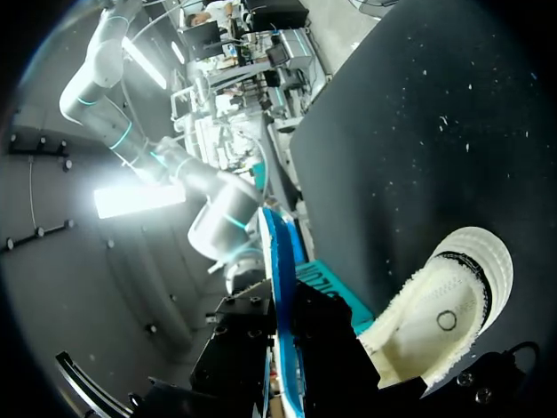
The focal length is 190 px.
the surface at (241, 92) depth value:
10 ft.
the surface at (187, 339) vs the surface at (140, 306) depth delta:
2 ft.
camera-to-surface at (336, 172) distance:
1 ft.
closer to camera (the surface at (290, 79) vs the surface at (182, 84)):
The surface at (290, 79).
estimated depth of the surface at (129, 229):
7 ft.
